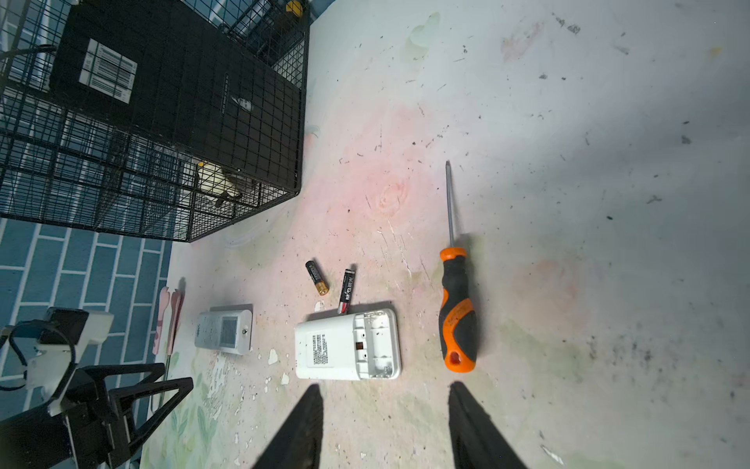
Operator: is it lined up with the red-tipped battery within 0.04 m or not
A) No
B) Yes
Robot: A
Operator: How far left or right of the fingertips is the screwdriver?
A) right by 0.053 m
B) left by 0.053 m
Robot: A
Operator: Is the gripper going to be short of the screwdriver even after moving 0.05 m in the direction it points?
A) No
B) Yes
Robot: B
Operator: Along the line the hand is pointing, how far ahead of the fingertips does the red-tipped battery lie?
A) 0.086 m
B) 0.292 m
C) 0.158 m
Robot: C
